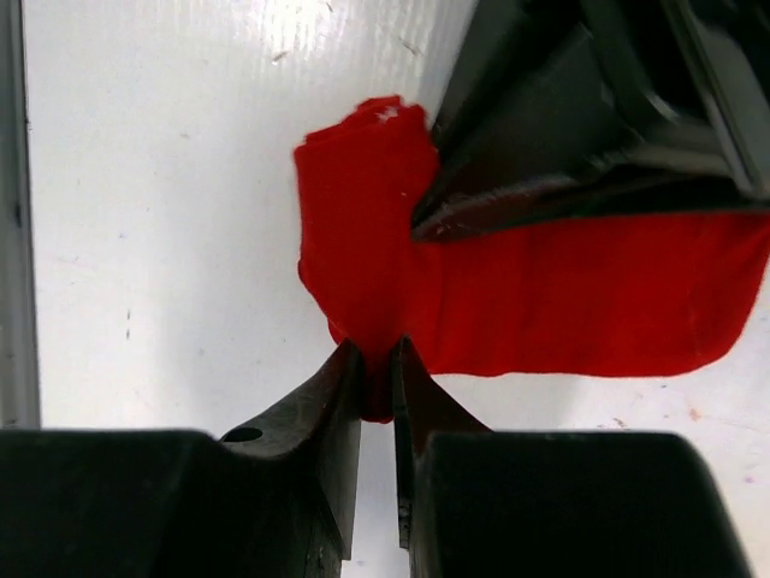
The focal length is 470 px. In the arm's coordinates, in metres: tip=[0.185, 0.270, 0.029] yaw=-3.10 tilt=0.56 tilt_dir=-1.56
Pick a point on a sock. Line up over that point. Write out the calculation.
Sock: pixel (634, 295)
Where the gripper would land: (377, 345)
Gap right in the image ≈ 0.086 m
Gap up in the image ≈ 0.011 m
Image right, in the arm's axes = (cos(yaw), sin(yaw)) = (cos(-3.10), sin(-3.10)) = (-0.999, -0.042)
Image up, in the arm's axes = (-sin(yaw), cos(yaw)) = (0.042, -0.999)
Move = gap right × image right + gap up × image up = 0.086 × (-0.999, -0.042) + 0.011 × (0.042, -0.999) = (-0.085, -0.015) m
New position = tip + move = (0.185, 0.270) + (-0.085, -0.015) = (0.100, 0.255) m
Distance to move = √((-0.085)² + (-0.015)²) = 0.086 m
Already lined up (within 0.02 m)? 0.086 ≥ 0.02, so no
